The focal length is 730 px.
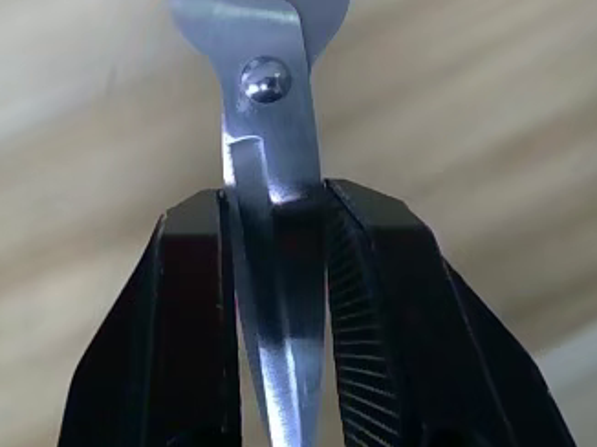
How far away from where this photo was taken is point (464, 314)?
7.5 cm

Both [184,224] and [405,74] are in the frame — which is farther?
[405,74]

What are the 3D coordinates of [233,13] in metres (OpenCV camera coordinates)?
(-0.009, -0.028, 0.094)

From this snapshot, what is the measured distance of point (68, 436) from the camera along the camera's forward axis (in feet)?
0.212

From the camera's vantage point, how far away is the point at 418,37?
0.230 metres

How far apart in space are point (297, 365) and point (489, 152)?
130mm

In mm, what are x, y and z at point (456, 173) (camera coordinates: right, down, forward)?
(44, -15, 212)

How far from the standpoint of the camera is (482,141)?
21.6 centimetres

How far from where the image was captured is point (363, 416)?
0.255 ft

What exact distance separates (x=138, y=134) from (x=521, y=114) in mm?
114

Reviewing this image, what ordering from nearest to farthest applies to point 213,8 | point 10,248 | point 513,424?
point 513,424
point 213,8
point 10,248

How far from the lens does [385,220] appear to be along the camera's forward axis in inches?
3.40

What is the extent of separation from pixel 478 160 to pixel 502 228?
21 millimetres

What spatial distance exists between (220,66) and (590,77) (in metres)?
0.164

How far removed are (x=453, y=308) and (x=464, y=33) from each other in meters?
0.175

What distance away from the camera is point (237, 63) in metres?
0.095

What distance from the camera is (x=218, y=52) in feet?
0.312

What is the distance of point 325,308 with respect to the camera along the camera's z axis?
102 mm

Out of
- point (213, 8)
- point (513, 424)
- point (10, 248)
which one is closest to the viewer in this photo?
point (513, 424)

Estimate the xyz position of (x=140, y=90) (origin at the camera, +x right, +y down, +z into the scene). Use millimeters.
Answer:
(-50, -42, 221)

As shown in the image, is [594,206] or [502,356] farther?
[594,206]

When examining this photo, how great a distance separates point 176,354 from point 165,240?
0.017 metres

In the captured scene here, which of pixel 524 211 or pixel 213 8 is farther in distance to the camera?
pixel 524 211
